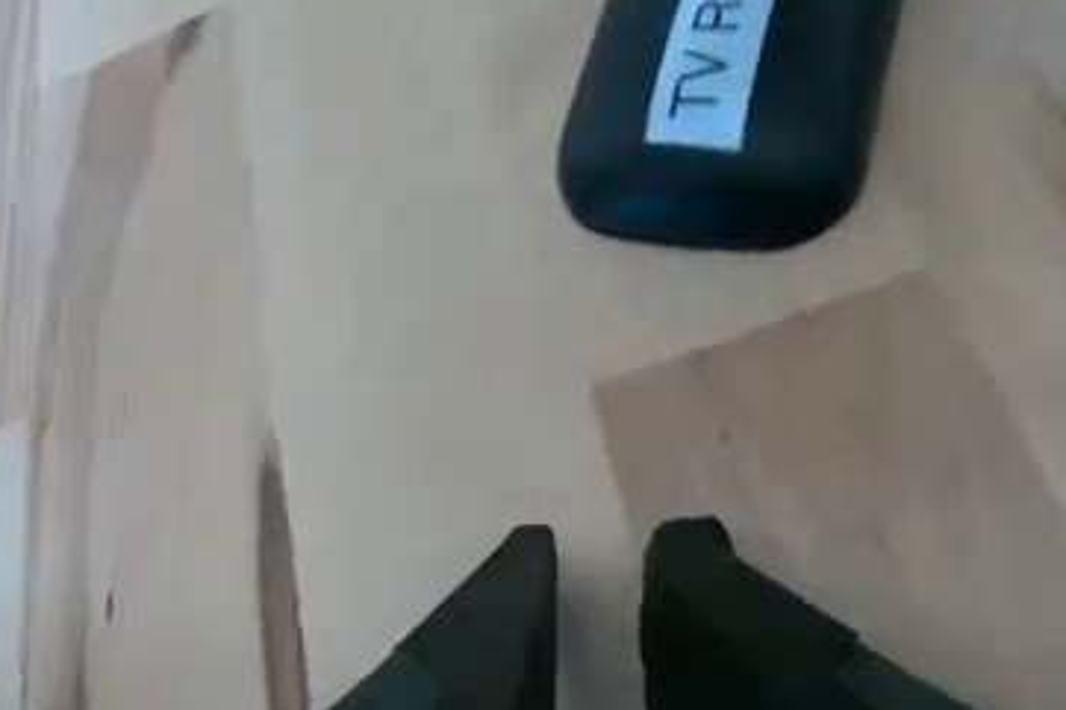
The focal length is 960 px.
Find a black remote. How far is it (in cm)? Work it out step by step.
Pixel: (722, 113)
Endpoints: (600, 19), (883, 79)
Apparent size = sqrt((883 - 600)^2 + (79 - 19)^2) = 289 px
Physical size ≈ 3.8 cm
Distance from the camera = focal length * physical size / apparent size = 960 * 3.8 / 289 = 12.6 cm
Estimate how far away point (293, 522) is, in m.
0.124
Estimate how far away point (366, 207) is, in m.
0.142
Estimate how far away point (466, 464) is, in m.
0.120
